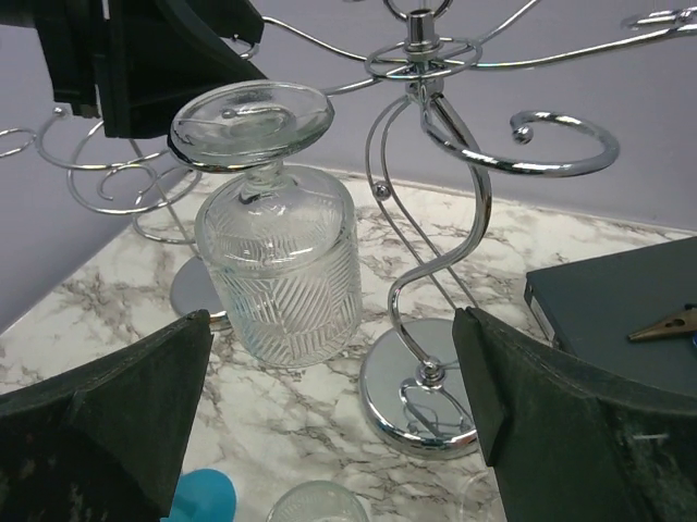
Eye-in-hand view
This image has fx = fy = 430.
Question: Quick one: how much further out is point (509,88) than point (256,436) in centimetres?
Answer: around 9.9 cm

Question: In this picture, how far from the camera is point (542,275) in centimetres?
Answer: around 45.1 cm

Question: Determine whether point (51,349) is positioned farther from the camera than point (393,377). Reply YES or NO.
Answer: YES

